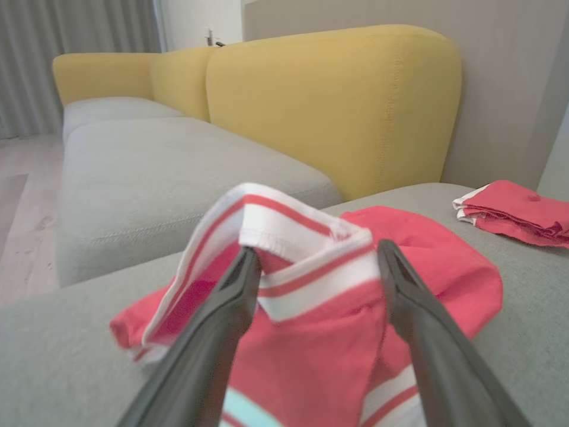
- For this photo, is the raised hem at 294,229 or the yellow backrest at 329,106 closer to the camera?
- the raised hem
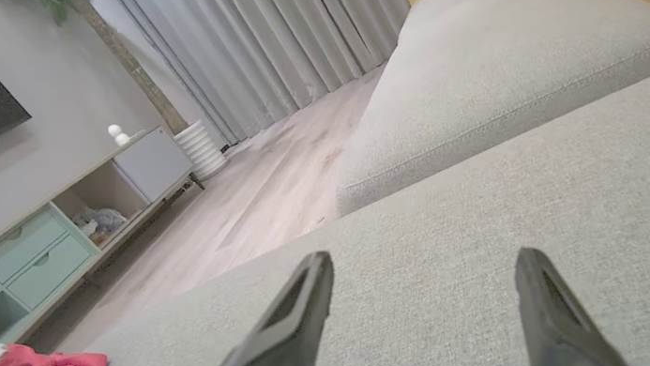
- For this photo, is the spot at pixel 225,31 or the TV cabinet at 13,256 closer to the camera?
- the TV cabinet at 13,256
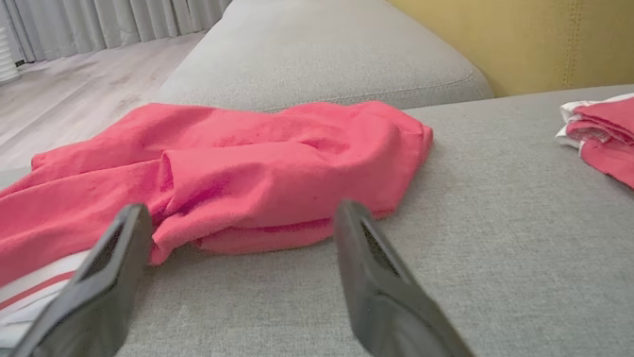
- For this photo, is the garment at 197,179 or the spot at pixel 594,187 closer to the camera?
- the garment at 197,179
